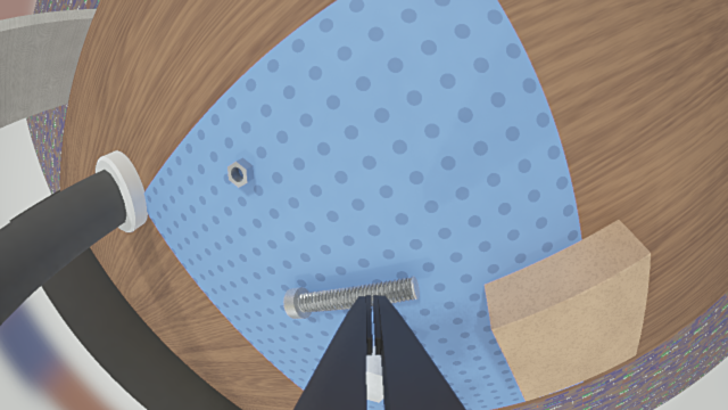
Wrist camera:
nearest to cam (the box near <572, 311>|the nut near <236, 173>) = the box
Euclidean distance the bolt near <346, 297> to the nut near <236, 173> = 11 centimetres
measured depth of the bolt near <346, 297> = 18 centimetres
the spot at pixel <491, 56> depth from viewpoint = 11 centimetres
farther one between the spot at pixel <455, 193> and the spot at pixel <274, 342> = the spot at pixel <274, 342>
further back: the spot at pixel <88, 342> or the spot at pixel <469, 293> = the spot at pixel <88, 342>
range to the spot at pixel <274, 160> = 17 centimetres
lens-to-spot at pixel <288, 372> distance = 29 centimetres
